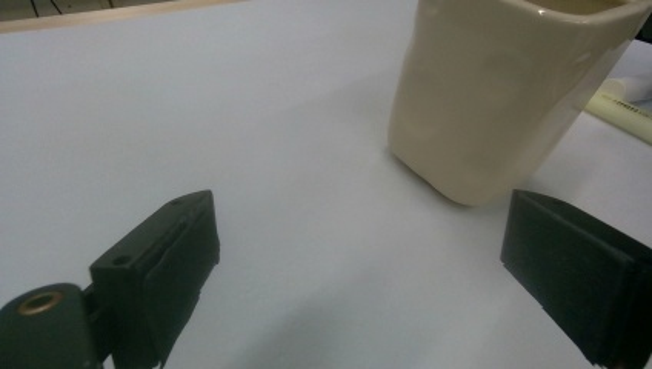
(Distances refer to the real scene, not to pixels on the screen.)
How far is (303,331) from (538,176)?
0.622 feet

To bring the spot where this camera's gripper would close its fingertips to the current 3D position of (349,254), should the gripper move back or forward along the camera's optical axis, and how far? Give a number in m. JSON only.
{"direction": "forward", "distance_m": 0.056}

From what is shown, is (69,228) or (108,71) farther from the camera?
(108,71)

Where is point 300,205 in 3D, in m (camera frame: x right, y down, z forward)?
(-0.015, 0.012, 0.190)

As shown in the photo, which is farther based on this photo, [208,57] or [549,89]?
[208,57]

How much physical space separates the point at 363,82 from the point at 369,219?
0.157 meters

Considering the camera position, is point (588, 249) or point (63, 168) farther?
point (63, 168)

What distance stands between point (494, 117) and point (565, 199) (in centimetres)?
10.6

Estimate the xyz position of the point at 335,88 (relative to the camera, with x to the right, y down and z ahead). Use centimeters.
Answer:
(0.8, -8.3, 28.6)

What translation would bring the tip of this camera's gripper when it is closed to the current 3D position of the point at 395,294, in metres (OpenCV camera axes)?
(0.023, 0.044, 0.043)

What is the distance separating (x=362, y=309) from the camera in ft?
0.491

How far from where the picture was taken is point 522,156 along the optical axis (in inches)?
6.58

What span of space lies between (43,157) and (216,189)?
0.108m

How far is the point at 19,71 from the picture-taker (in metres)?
0.260

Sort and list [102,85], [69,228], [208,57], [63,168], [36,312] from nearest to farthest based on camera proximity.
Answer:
[36,312] → [69,228] → [63,168] → [102,85] → [208,57]

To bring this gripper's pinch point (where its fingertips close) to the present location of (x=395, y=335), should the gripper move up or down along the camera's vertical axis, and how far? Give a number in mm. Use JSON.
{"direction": "down", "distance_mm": 58}

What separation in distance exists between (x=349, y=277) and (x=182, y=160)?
12.6 centimetres

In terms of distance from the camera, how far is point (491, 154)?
16.2 cm

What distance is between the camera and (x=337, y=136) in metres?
0.238

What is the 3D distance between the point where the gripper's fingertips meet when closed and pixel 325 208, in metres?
0.078

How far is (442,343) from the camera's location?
142 millimetres

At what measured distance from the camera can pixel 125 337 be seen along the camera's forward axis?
6.1 centimetres

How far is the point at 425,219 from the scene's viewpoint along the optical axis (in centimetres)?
19.1

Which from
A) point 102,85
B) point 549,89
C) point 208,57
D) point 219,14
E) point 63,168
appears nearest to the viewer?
point 549,89

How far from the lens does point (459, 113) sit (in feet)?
0.535

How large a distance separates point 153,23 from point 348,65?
0.210 m

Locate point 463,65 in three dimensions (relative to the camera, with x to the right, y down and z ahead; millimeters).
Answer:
(63, -55, 152)
